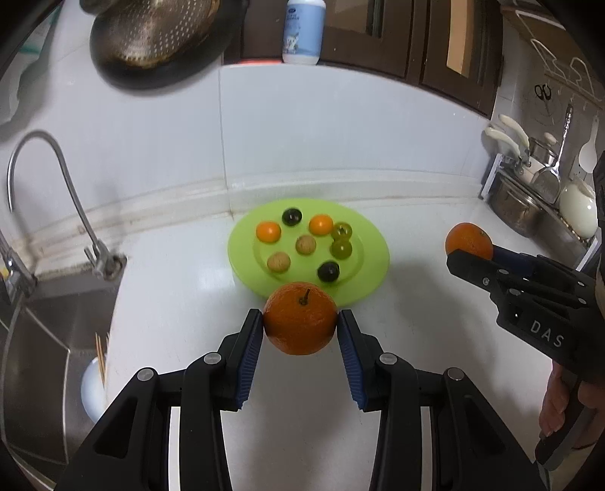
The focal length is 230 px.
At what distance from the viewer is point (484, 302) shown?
268 mm

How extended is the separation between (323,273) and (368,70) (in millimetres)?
393

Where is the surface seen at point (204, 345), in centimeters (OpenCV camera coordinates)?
(-9.8, 9.2, 21.4)

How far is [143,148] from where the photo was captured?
0.265 metres

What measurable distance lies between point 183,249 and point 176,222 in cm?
7.6

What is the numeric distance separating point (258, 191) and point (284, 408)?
1.038 ft

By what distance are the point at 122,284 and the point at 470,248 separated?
39.2 centimetres

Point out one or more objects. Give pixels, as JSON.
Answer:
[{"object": "sink", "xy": [42, 340]}]

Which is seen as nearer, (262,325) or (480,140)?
(262,325)

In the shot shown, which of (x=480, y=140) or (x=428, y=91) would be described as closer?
(x=428, y=91)

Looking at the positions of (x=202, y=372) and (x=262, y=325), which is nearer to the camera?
(x=202, y=372)

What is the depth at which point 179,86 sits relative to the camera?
0.734ft

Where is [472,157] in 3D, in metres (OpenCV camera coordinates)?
(0.465, -0.266, 0.458)

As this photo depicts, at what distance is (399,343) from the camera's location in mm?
227

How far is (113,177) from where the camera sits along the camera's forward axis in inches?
10.69

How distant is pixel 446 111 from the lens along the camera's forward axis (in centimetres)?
35.0

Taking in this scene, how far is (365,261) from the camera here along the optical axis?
0.301 metres

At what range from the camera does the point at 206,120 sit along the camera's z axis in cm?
27.5
